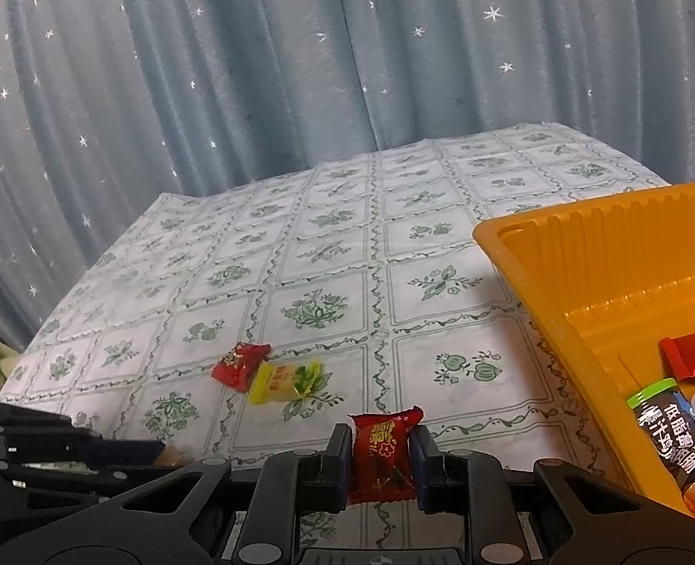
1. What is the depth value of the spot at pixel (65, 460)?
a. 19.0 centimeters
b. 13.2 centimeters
a
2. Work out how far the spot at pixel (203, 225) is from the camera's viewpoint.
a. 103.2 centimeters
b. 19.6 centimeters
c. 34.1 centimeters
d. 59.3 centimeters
d
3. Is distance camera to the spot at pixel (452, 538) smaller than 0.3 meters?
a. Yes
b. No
a
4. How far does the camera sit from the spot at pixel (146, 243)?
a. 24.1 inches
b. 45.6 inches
a
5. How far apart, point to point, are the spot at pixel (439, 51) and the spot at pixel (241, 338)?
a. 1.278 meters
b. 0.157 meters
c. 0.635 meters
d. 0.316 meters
c
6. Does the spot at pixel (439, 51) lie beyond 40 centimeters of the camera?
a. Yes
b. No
a
